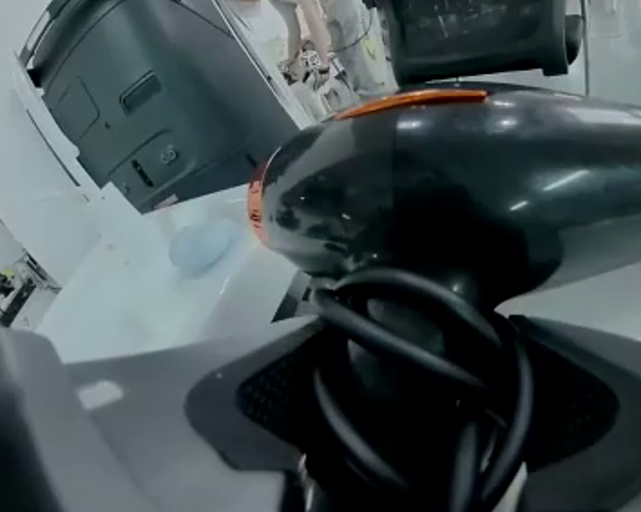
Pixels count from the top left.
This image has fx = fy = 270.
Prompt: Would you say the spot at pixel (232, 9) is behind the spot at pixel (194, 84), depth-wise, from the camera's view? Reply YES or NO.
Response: YES

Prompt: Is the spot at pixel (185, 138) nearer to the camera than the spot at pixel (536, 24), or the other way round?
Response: the spot at pixel (536, 24)

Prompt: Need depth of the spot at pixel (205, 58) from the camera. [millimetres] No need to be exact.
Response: 611 mm

